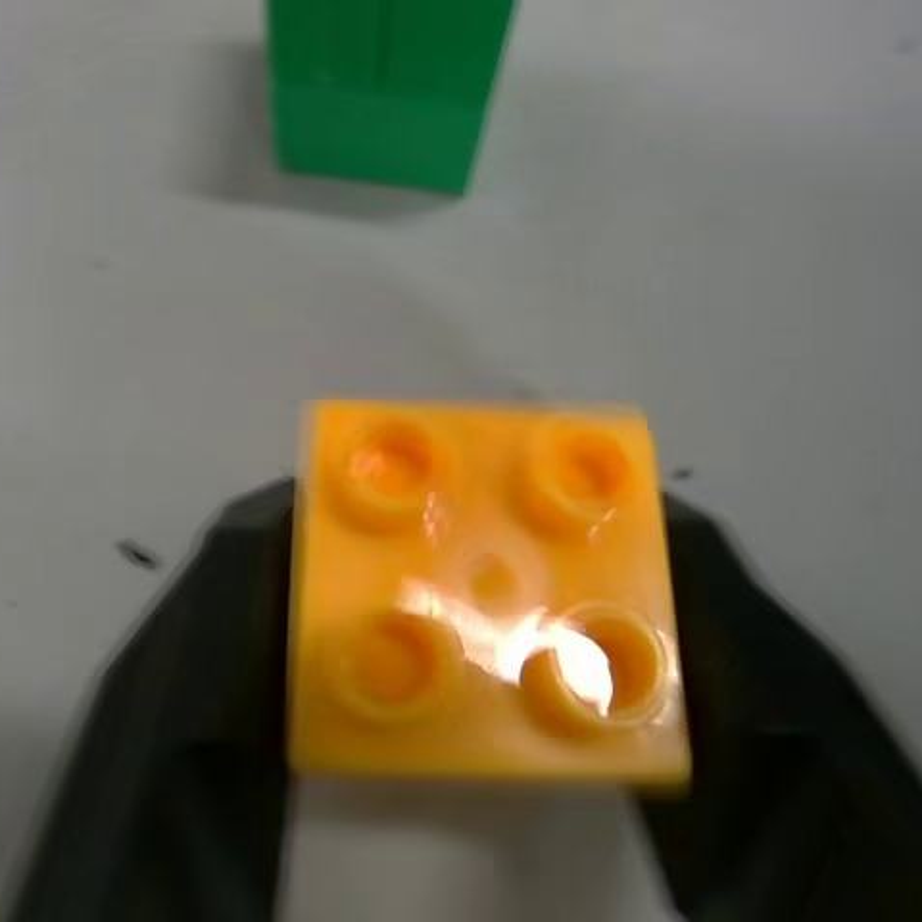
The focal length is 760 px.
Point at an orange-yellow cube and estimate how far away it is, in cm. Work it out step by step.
Location: (483, 613)
Endpoints: (294, 585), (670, 598)
Apparent size = √((670 - 294)² + (598 - 585)²) = 376 px
True size ≈ 3.7 cm
Distance = focal length × true size / apparent size = 760 × 3.7 / 376 = 7.5 cm
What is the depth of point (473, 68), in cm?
10.4
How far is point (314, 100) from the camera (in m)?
0.111
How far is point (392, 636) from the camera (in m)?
0.071
